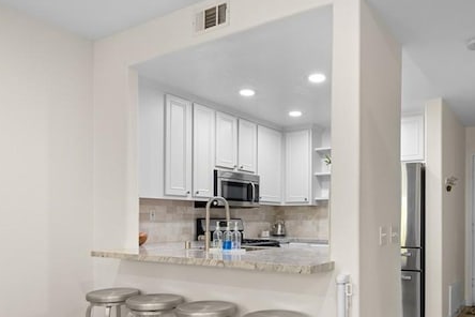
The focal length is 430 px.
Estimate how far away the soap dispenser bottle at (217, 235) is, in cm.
345.7
